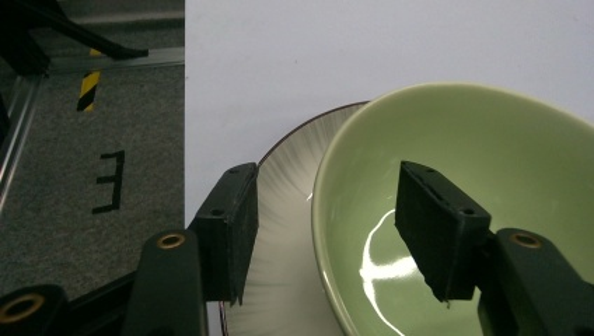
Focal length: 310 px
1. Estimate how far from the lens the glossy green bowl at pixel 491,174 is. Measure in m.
0.141 metres
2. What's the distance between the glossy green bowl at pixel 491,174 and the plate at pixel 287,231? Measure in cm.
10.0 centimetres
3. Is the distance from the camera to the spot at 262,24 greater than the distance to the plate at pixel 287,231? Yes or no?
yes
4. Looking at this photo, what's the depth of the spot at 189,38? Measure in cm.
23.9 centimetres
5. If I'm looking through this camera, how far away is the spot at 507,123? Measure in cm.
12.7 centimetres
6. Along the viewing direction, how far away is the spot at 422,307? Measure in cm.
14.0 centimetres
